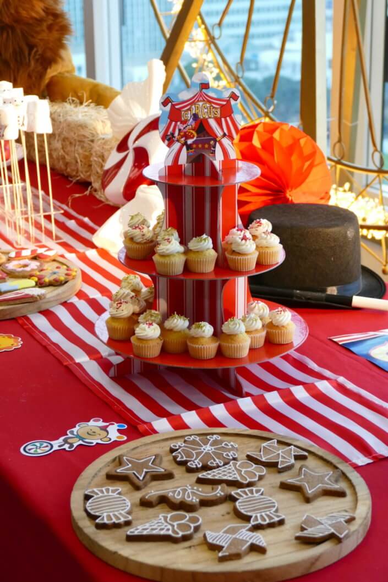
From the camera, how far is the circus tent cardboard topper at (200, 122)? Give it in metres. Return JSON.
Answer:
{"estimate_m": 1.59}
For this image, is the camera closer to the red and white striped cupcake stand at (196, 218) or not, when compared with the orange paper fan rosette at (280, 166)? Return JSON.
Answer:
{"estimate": true}
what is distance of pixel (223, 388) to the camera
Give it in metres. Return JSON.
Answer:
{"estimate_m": 1.66}
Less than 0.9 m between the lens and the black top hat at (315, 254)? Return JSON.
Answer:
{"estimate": false}
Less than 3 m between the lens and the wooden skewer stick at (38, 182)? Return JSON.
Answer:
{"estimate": true}
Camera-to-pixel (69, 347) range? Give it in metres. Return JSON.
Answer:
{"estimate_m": 1.79}
